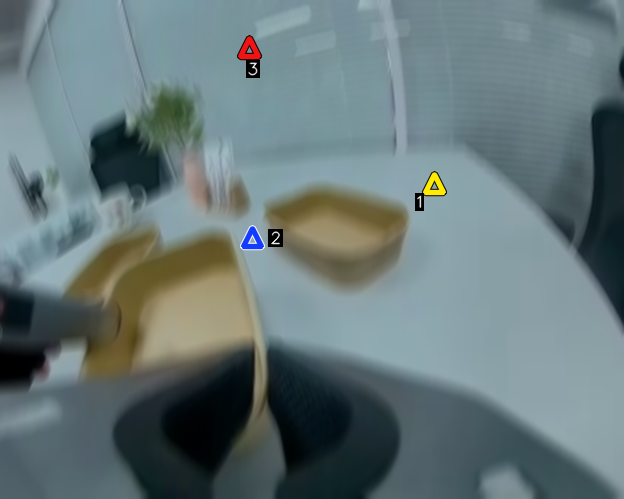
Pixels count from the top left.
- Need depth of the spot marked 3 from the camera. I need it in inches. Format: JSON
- {"answer_in": 23.1}
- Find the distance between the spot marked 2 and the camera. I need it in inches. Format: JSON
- {"answer_in": 12.5}
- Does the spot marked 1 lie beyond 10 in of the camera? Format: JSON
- {"answer": true}
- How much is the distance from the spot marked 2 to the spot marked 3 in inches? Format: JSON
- {"answer_in": 29.6}
